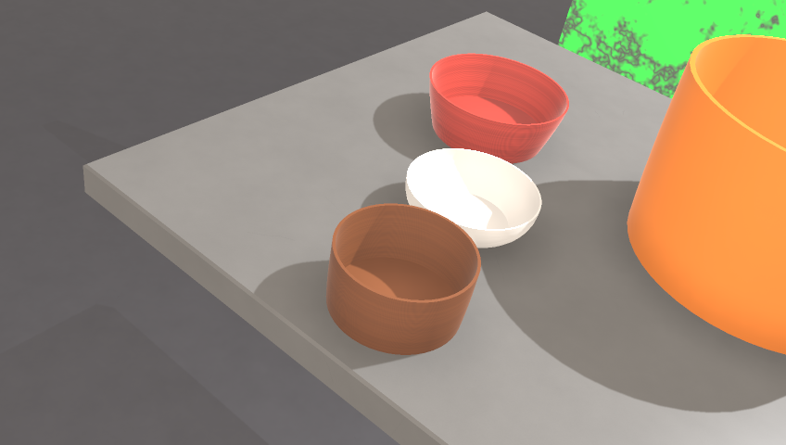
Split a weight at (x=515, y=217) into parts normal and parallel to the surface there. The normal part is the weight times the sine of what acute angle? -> 48°
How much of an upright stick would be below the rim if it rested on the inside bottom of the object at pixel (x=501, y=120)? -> 4.1 cm
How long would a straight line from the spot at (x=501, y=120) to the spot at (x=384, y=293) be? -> 28.5 cm
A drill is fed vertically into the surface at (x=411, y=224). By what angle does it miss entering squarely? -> 89°
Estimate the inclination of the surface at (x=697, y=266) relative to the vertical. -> 3°
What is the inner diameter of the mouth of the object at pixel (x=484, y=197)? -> 10.7 cm
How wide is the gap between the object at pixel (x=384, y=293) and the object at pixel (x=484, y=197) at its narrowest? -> 1.7 cm
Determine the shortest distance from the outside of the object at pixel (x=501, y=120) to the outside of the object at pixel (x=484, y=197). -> 3.3 cm
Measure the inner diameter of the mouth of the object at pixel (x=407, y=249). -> 9.7 cm
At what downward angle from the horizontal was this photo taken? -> 37°
